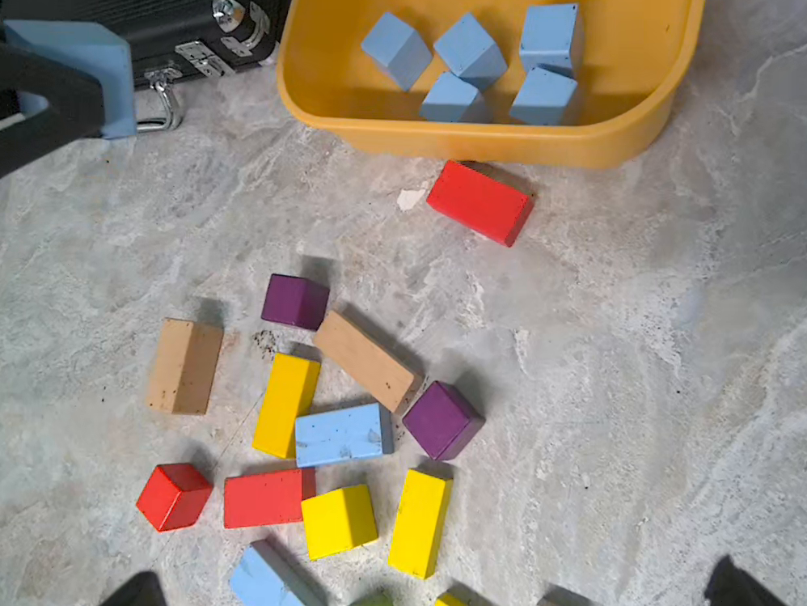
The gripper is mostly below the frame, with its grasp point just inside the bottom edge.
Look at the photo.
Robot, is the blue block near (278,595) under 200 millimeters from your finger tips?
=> No.
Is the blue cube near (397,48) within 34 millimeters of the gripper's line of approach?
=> No.
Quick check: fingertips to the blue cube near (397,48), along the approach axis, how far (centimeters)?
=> 32.5
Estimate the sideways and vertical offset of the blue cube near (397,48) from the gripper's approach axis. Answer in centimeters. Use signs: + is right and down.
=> [-2.0, -6.0]
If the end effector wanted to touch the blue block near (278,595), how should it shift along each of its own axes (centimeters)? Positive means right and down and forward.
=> [-8.7, 20.5, 14.9]
